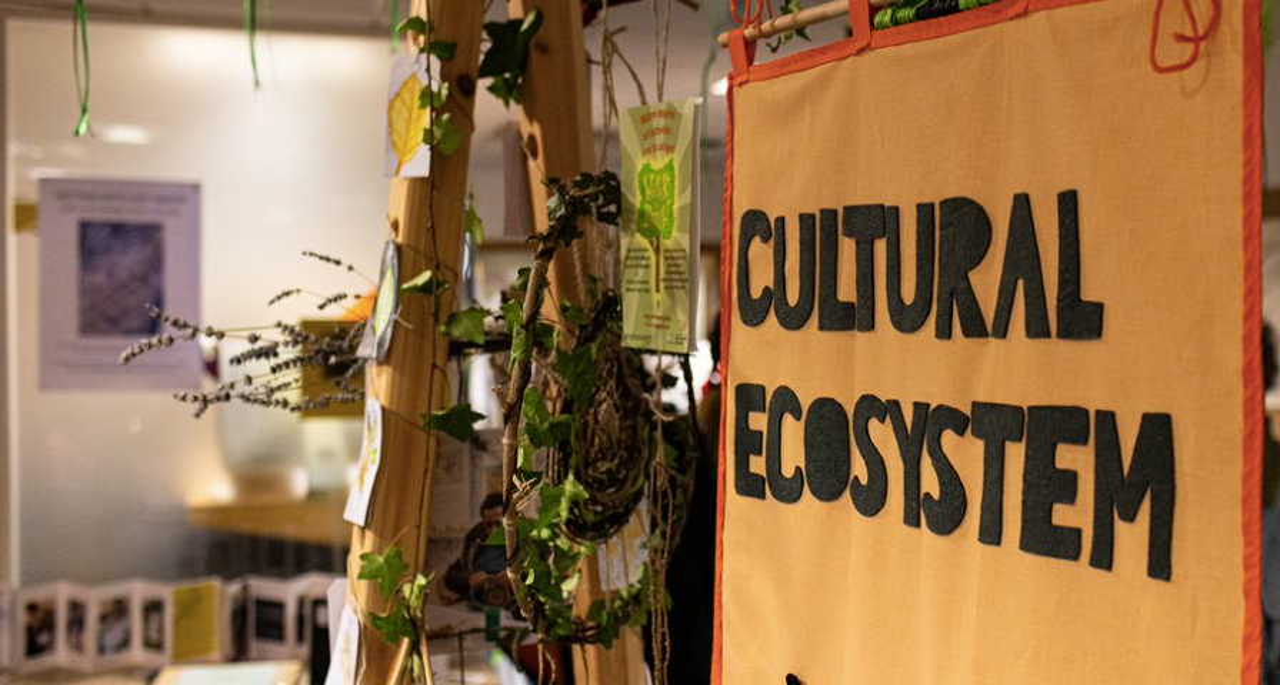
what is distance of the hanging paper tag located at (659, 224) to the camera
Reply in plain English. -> In this image, the depth of the hanging paper tag located at (659, 224) is roughly 5.7 ft.
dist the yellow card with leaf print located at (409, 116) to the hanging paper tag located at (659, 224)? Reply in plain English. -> Measured in 3D, the distance from the yellow card with leaf print located at (409, 116) to the hanging paper tag located at (659, 224) is 1.1 ft.
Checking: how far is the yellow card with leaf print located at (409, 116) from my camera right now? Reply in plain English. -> Seen from the camera, the yellow card with leaf print located at (409, 116) lies at a depth of 6.4 ft.
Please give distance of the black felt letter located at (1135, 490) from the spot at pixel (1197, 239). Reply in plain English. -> Between the black felt letter located at (1135, 490) and the spot at pixel (1197, 239), the distance is 0.6 ft.
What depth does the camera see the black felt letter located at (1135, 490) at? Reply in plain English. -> The camera is separated from the black felt letter located at (1135, 490) by 4.5 ft.
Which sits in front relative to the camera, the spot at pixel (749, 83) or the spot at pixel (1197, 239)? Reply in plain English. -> Weighing the spot at pixel (749, 83) against the spot at pixel (1197, 239) for camera distance, the nearer is the spot at pixel (1197, 239).
